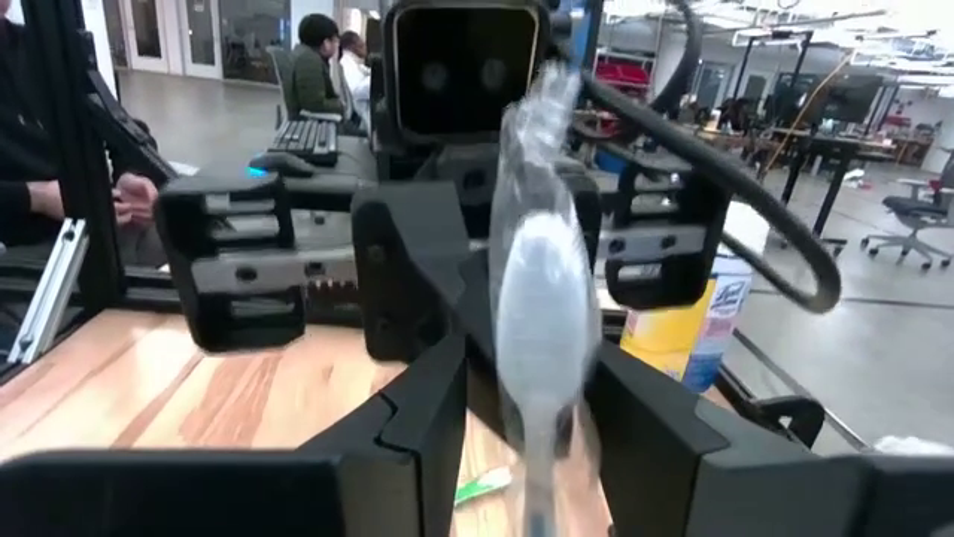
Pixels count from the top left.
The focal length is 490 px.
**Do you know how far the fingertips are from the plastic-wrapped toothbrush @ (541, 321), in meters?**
0.025m.

